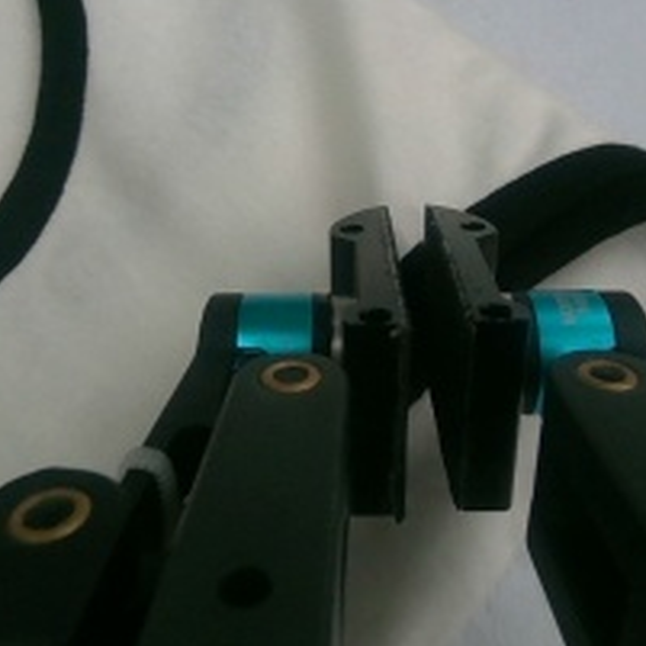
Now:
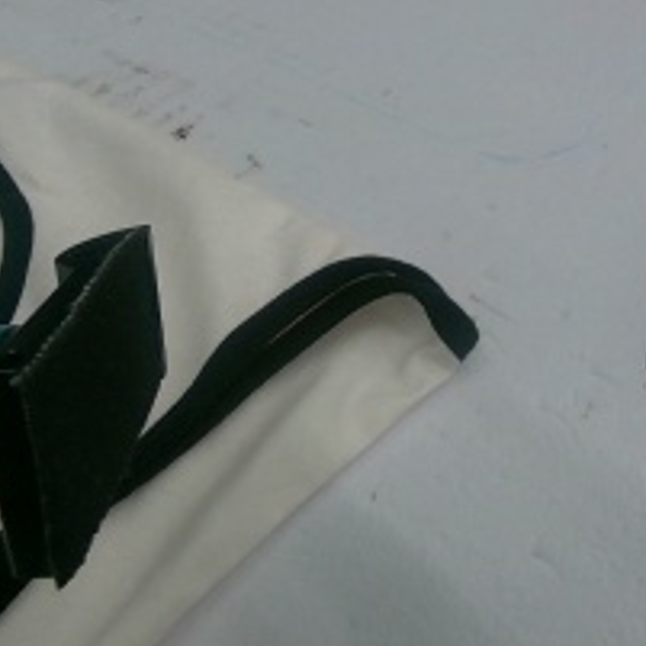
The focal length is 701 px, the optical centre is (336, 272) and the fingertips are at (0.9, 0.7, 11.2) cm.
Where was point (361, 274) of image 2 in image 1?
[622, 181]
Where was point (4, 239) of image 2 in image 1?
[43, 41]
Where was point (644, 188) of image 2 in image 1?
out of view
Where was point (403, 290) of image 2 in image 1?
out of view
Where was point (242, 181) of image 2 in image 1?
out of view
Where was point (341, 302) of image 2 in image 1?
[594, 219]
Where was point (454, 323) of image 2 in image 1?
out of view
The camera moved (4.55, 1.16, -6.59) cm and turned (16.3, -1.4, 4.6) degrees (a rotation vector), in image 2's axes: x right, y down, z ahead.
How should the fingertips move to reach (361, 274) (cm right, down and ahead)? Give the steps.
Same point in image 1: (622, 181)
Lens distortion: small
Corrected for the turn = (622, 181) rotated by (-16.3, 1.4, -4.6) degrees = (642, 358)
Parallax in x = 642 − 361 = 281 px
Pixels from centre = 642 − 336 = 306 px
Depth = (focal length × move right − pixels from centre × move ahead) ÷ parallax = (701 × 4.55 − 306 × (-6.59)) ÷ 281 = (3189.55 − (-2016.54)) ÷ 281 = 5206.09 ÷ 281 = 18.5 cm
Right of the camera = (x − centre x) × depth ÷ focal length = (361 − 336) × 18.5 ÷ 701 = 0.7 cm
Down from the camera = (y − centre y) × depth ÷ focal length = (274 − 272) × 18.5 ÷ 701 = 0.1 cm
Offset = (right, down, depth) − fingertips = (0.7, 0.1, 18.5) − (0.9, 0.7, 11.2) = (-0.2, -0.6, 7.3) cm
Would the fingertips close on that exact spot? no
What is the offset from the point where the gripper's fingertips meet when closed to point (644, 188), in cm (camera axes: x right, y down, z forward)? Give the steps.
Same point in image 1: out of view, so can't triangulate
Depth ≈ 24.4 cm
Right of the camera = (x − centre x) × depth ÷ focal length = (644 − 336) × 24.4 ÷ 701 = 10.7 cm
Down from the camera = (y − centre y) × depth ÷ focal length = (188 − 272) × 24.4 ÷ 701 = -2.9 cm
Offset = (right, down, depth) − fingertips = (10.7, -2.9, 24.4) − (0.9, 0.7, 11.2) = (9.8, -3.6, 13.2) cm
Would the fingertips close on that exact spot? no
